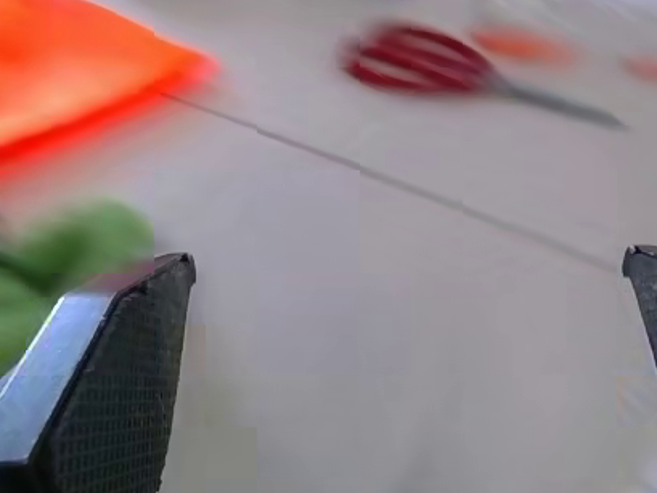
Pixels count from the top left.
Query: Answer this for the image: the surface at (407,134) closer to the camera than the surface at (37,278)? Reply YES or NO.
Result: NO
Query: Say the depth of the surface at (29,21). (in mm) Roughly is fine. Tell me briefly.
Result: Maybe 348mm.
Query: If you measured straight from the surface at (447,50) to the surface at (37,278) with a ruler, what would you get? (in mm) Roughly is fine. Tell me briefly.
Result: That's roughly 308mm.
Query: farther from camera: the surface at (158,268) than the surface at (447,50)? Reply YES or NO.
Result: NO
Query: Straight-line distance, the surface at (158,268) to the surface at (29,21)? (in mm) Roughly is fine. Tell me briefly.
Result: About 318mm apart.
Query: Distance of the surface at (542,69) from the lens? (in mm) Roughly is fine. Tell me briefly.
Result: Around 416mm.
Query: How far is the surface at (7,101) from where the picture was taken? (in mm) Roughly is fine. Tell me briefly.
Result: Looks like 287mm.
